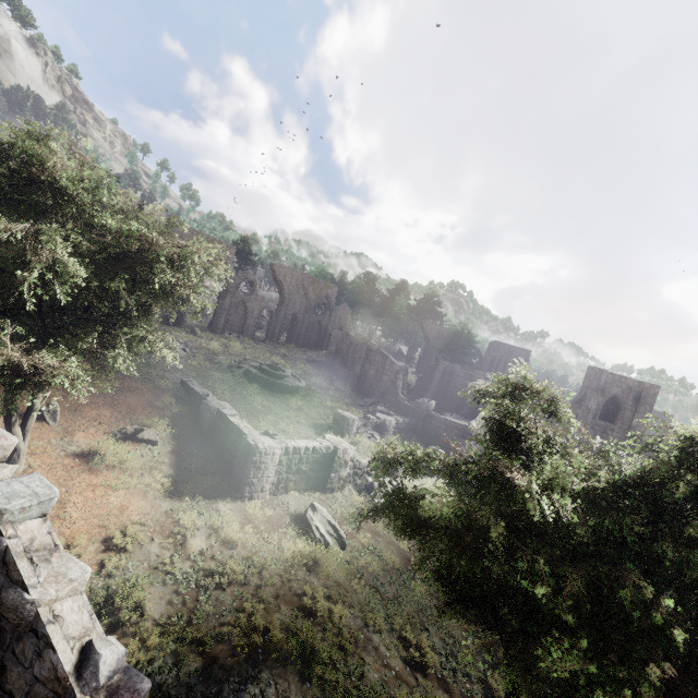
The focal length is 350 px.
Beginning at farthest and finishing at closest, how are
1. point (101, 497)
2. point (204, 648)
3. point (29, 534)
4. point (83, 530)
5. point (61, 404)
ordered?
point (61, 404), point (101, 497), point (83, 530), point (204, 648), point (29, 534)

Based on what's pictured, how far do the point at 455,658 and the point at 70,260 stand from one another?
15.9 meters

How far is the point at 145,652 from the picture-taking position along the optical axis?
8086mm

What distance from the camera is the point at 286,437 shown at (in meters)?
21.7

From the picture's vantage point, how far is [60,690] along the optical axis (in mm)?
4695

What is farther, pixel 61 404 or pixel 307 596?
pixel 61 404

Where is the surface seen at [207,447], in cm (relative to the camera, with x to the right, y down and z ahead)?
(-699, 488, 1727)

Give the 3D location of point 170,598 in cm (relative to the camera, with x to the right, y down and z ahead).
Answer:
(-497, 694, 972)

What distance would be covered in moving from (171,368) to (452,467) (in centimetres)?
2121

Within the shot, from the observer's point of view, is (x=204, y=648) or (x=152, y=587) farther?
(x=152, y=587)

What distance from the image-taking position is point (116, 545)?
10.4 meters

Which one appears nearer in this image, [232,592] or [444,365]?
[232,592]

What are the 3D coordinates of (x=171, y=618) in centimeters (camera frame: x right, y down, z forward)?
(-464, 706, 913)

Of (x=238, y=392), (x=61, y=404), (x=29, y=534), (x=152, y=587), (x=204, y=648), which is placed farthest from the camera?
(x=238, y=392)

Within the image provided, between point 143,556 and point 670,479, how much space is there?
13.3 m

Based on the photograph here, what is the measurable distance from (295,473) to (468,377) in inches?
1127

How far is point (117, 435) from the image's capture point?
14.9 meters

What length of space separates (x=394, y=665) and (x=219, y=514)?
7.67 m

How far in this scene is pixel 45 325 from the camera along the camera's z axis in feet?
31.2

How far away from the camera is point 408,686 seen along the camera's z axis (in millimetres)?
10008

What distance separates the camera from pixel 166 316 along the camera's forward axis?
34.2m

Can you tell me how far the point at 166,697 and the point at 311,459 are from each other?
32.4 ft

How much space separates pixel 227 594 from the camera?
10492 mm
